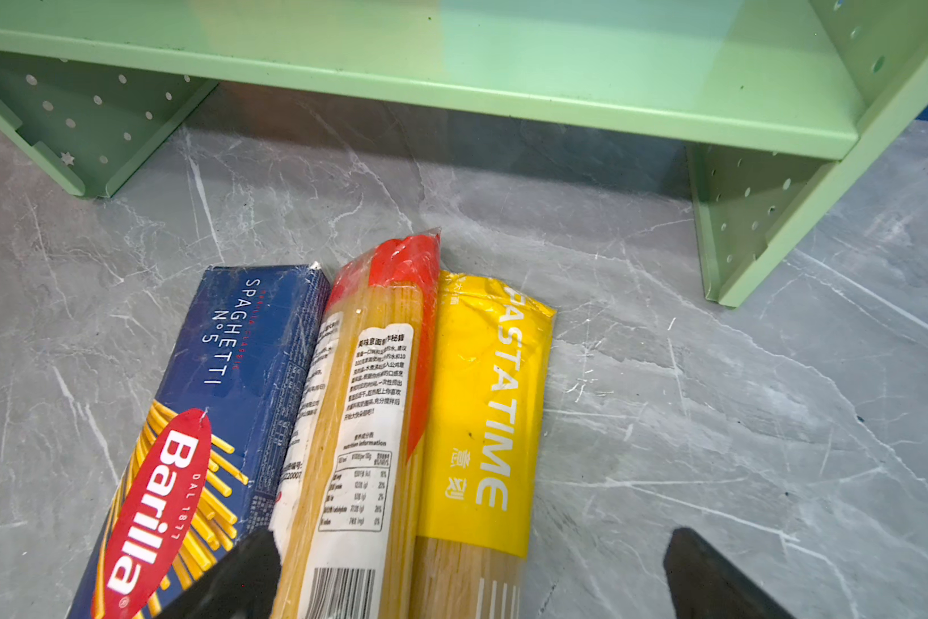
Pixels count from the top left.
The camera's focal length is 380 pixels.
the red-ended packet is the destination; in depth from the camera, the yellow bag seen at (492, 322) goes closer
The side of the image the yellow bag seen at (492, 322) must move toward to reach the red-ended packet is the left.
In image terms, the vertical direction the red-ended packet must move to reach the yellow bag seen at (492, 322) is up.
